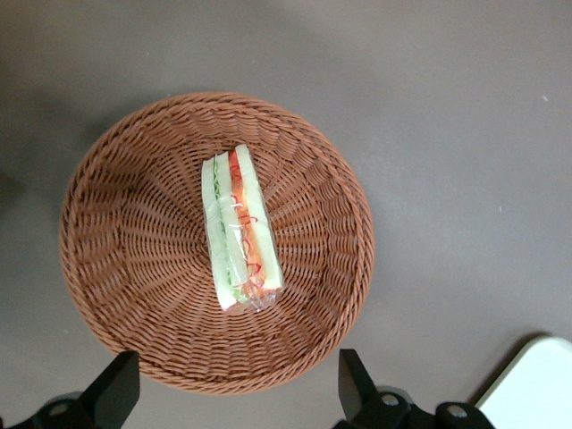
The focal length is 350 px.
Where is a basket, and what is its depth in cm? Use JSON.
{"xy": [134, 268], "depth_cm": 36.4}
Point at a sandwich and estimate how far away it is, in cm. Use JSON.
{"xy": [239, 228], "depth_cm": 26.8}
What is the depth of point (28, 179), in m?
0.35
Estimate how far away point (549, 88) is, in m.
0.35
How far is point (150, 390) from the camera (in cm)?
40.7
